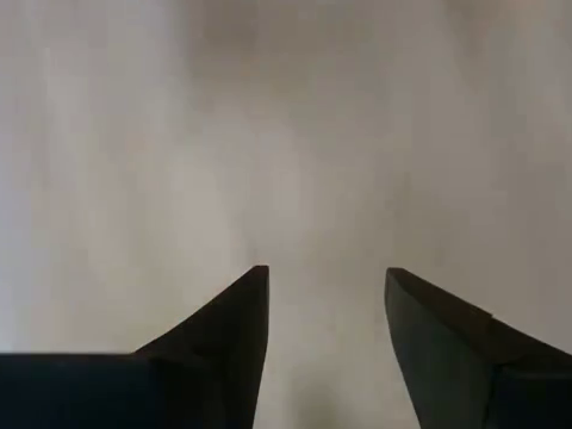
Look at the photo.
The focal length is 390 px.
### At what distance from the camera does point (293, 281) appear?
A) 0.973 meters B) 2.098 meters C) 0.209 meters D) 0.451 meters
C

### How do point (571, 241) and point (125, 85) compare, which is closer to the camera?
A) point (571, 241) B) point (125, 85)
A

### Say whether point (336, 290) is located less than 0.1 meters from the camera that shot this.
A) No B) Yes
A

